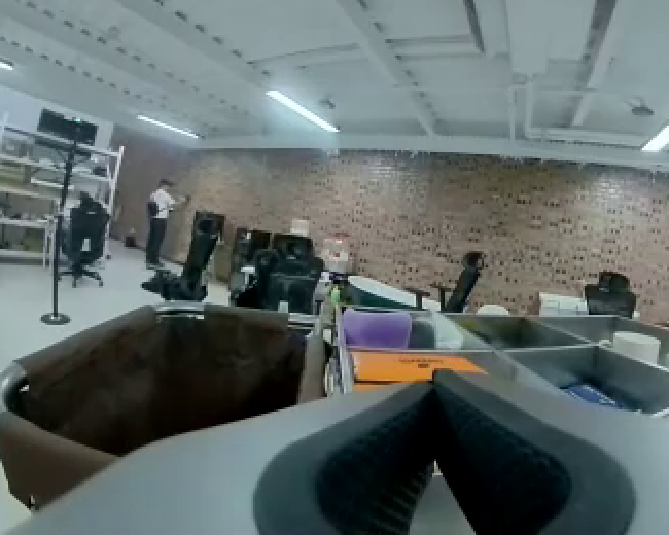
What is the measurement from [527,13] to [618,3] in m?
0.567

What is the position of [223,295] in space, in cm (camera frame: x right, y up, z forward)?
(-151.9, -38.8, 438.1)

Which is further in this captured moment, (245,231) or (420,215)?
(245,231)

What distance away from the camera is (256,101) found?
3.990 meters

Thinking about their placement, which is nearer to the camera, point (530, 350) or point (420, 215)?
point (530, 350)

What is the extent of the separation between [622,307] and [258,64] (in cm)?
421.8

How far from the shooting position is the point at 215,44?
2.648 meters

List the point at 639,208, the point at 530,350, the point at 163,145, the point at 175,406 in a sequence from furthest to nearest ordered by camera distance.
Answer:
the point at 163,145 → the point at 639,208 → the point at 175,406 → the point at 530,350

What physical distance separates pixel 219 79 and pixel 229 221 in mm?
2375

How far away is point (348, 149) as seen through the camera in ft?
13.756

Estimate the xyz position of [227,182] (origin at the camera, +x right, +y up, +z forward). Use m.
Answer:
(-1.893, 1.426, 5.378)

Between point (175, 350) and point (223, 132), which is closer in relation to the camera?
point (175, 350)

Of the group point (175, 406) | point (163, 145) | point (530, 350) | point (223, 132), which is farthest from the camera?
point (163, 145)

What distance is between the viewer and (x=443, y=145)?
11.406ft

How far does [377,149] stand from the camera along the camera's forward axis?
396.6cm

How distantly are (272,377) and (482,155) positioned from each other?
3.673 metres

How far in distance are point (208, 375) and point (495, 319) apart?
597 millimetres

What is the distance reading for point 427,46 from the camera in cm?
213.1

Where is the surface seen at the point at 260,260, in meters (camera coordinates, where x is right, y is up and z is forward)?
(-0.540, 0.048, 2.336)

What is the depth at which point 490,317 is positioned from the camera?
63.5 cm

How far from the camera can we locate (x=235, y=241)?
5152 millimetres

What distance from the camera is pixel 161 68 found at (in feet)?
10.926

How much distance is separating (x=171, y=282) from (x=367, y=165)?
2730mm
